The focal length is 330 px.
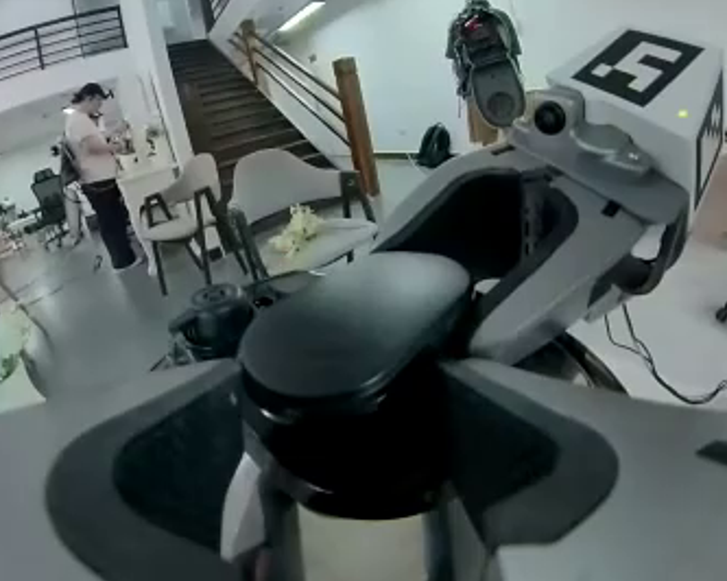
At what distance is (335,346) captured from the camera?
4.20 inches

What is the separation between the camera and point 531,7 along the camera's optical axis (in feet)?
6.54

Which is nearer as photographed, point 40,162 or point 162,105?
point 162,105

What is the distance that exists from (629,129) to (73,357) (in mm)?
2306

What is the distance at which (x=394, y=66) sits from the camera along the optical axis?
3.35 m

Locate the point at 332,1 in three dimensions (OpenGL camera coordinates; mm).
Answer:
(-353, 3866, -3334)

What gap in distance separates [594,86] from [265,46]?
4.59m

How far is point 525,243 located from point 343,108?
2.83 meters

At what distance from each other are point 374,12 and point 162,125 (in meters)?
2.97

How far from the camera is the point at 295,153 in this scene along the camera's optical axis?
3.19 metres

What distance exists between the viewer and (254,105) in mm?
3491

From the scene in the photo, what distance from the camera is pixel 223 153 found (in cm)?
307.9

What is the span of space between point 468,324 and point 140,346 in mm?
1897

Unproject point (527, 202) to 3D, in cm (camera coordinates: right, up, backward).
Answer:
(8.9, 4.4, -16.6)

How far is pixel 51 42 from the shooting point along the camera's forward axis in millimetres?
2839

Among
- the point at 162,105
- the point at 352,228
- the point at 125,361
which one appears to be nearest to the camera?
the point at 352,228

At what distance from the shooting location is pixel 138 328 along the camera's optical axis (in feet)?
5.56

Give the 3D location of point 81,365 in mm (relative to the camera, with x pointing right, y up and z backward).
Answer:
(-1470, -491, -1461)

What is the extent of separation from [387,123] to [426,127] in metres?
0.66

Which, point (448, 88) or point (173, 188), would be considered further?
point (448, 88)

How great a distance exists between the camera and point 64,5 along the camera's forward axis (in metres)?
2.76

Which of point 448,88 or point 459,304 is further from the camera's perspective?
point 448,88

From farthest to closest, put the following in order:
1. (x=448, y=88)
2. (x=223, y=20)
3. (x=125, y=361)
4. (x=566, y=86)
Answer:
(x=223, y=20), (x=448, y=88), (x=125, y=361), (x=566, y=86)
